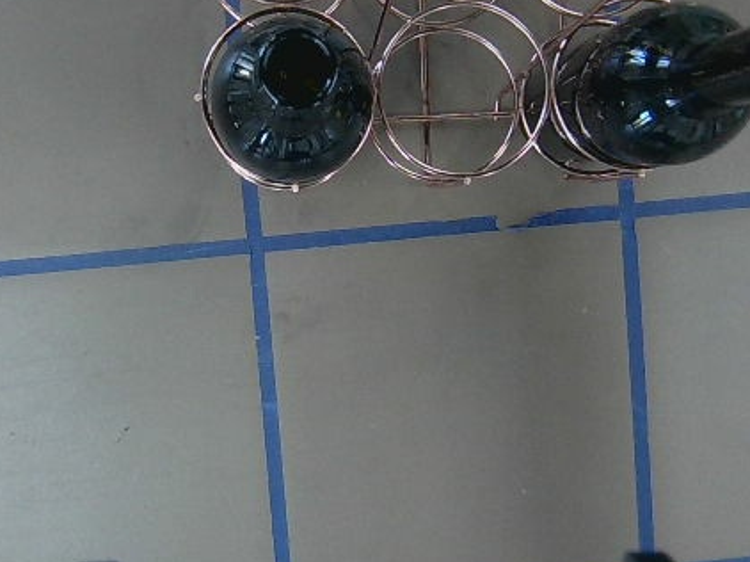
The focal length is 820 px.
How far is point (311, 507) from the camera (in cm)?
53.3
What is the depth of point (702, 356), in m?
0.532
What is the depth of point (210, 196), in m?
0.519
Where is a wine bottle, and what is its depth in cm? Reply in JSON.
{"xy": [665, 86], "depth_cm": 34.2}
